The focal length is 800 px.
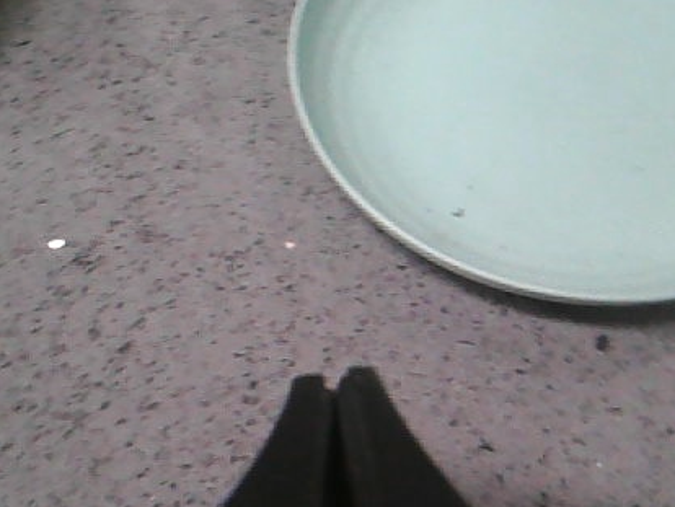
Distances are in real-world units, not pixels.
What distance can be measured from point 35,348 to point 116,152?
77 millimetres

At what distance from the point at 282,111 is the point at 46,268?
0.101m

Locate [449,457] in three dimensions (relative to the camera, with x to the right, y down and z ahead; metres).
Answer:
(0.032, 0.059, 0.234)

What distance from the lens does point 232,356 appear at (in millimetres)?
250

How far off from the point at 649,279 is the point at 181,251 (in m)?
0.151

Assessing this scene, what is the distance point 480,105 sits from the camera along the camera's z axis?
0.968 ft

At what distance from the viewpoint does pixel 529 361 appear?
249 millimetres

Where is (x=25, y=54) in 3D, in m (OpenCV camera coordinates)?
(-0.121, -0.077, 0.310)

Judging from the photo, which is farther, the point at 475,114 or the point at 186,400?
the point at 475,114

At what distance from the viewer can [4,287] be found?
25.9 centimetres

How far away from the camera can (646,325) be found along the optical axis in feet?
0.837

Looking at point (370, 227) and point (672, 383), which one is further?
point (370, 227)

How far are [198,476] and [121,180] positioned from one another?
0.356 feet

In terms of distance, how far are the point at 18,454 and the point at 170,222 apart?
8.6 cm

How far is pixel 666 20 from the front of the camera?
31.5 centimetres

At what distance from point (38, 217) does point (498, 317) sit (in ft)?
0.516

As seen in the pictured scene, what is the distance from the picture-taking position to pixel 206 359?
24.9 centimetres

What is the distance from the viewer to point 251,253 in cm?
26.8

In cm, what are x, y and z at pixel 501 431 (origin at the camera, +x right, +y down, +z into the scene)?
(4.8, 5.2, 23.8)

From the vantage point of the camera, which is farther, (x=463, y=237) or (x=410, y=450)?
(x=463, y=237)

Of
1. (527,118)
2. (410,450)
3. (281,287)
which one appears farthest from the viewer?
(527,118)

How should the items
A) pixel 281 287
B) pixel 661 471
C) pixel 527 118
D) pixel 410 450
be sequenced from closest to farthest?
pixel 410 450 < pixel 661 471 < pixel 281 287 < pixel 527 118

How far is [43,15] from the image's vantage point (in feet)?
1.050
